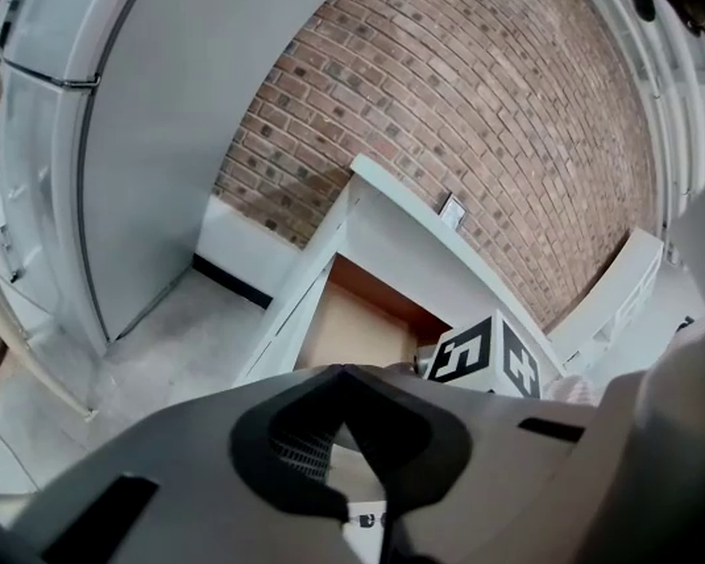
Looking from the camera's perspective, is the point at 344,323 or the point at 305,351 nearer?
the point at 305,351

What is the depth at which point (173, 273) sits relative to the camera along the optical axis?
611mm

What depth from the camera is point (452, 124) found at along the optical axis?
54.7 cm

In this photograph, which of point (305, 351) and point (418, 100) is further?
point (418, 100)

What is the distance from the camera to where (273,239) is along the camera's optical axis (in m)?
0.755

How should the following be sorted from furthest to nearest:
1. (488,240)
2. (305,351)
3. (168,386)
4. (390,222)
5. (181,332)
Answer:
1. (488,240)
2. (181,332)
3. (168,386)
4. (305,351)
5. (390,222)

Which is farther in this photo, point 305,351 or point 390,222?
point 305,351

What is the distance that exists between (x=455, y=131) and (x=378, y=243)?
0.689 m

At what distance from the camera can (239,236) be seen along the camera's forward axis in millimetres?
729

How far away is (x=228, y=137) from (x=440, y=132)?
0.711 metres

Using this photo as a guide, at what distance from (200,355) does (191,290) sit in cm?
28.9

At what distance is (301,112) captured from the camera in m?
0.519

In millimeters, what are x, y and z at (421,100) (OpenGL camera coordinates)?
(239, 600, -505)

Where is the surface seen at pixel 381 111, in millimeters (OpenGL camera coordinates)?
(103, 560, -528)

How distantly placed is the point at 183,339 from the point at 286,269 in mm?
482

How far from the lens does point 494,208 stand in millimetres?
719

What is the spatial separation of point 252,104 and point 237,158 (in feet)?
0.658

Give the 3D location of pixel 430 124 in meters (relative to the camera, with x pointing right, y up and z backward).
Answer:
(0.275, 0.535, -0.550)

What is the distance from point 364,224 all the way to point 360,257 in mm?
37

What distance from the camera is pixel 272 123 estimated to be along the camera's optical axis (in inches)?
20.83

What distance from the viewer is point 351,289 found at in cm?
37.6

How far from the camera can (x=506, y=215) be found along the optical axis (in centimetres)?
73.3

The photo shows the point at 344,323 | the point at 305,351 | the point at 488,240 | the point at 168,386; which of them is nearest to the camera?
the point at 305,351
